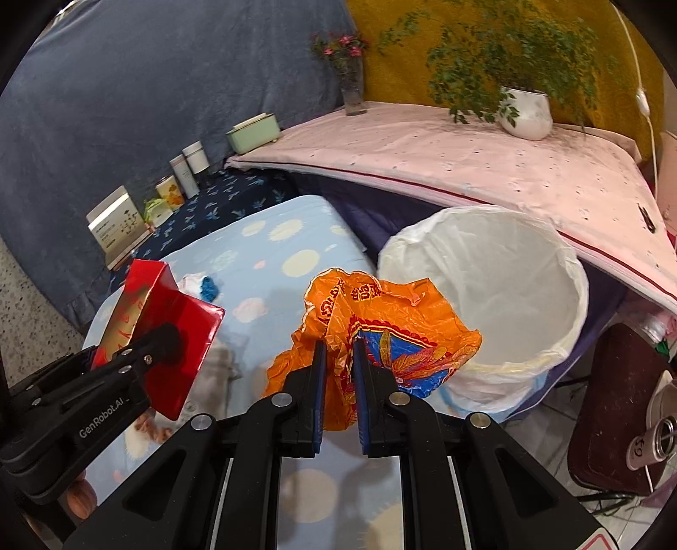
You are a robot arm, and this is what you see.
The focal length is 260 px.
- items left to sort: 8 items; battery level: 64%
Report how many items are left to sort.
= There are 8 items left to sort.
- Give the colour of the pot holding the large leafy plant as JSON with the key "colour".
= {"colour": "white"}
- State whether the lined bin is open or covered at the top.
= The lined bin is open at the top.
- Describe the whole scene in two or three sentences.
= A black gripper holds a crumpled wrapper above a table with a light blue patterned cover, and another gripper at the left holds a red item. Behind them are a lined bin, a pink-covered surface with a leafy plant in a white pot, and a few containers on a dark patterned cloth. Grey-blue and mustard-yellow fabric hangs in the background.
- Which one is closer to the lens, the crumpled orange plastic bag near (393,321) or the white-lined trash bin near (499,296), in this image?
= crumpled orange plastic bag
